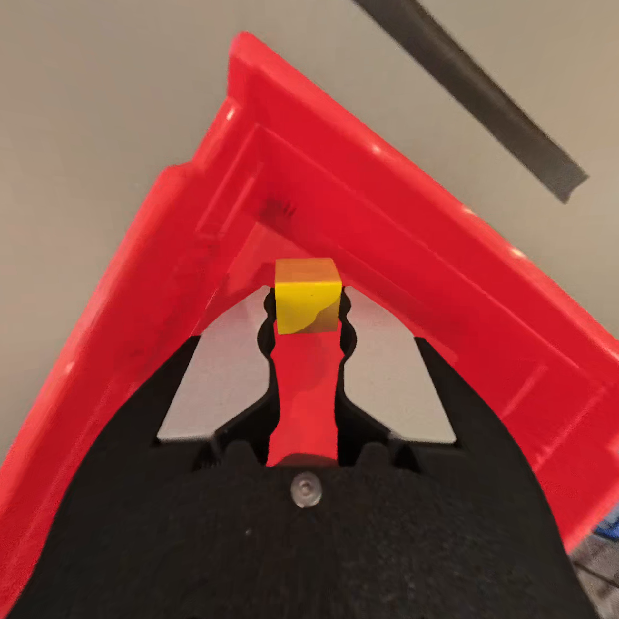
What's the depth of the spot at (295, 43) in this frame (inches)? Number only. Answer: 5.7
Which of these two is further from the camera: the spot at (424, 383), the red bin at (418, 234)? Answer: red bin at (418, 234)
What is the depth value of the yellow cube at (306, 296) (inches)? Number only. Answer: 4.7
Of the spot at (439, 140) and the spot at (486, 576), which has the smaller depth? Answer: spot at (486, 576)
